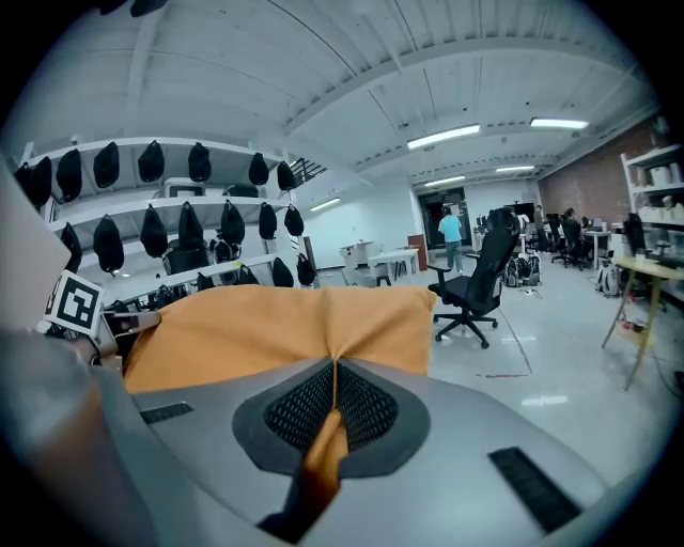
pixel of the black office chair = (482, 281)
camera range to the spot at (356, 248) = 4.75m
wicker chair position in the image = not in view
